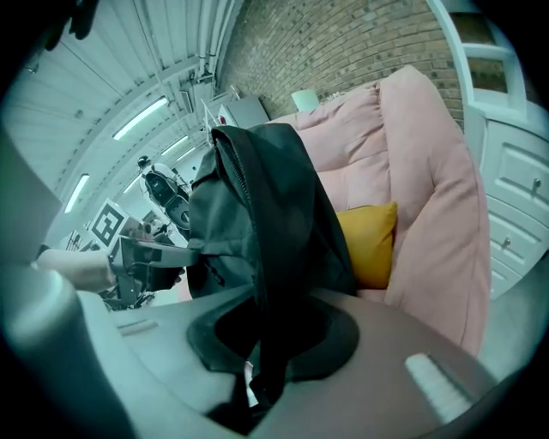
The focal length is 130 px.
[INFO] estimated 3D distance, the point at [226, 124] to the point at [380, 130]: 7 feet.
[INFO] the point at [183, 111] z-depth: 8 feet.
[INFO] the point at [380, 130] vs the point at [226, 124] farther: The point at [226, 124].
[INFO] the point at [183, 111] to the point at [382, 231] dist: 15 feet.
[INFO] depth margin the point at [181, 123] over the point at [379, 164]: 8 feet.
